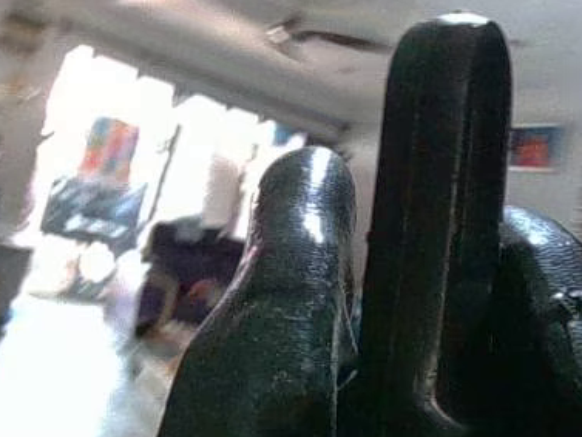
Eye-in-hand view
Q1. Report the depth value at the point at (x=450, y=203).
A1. The camera's distance to the point at (x=450, y=203) comes out to 7cm.

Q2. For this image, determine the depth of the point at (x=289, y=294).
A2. The estimated depth of the point at (x=289, y=294) from the camera is 6cm.

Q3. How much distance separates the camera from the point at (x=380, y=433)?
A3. Along the camera's viewing axis, the point at (x=380, y=433) is 7cm out.

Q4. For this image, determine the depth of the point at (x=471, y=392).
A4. The image puts the point at (x=471, y=392) at a depth of 7cm.

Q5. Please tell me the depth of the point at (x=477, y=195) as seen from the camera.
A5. In this image, the depth of the point at (x=477, y=195) is roughly 7cm.

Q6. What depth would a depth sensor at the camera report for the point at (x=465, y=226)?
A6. The camera sees the point at (x=465, y=226) at a depth of 7cm.

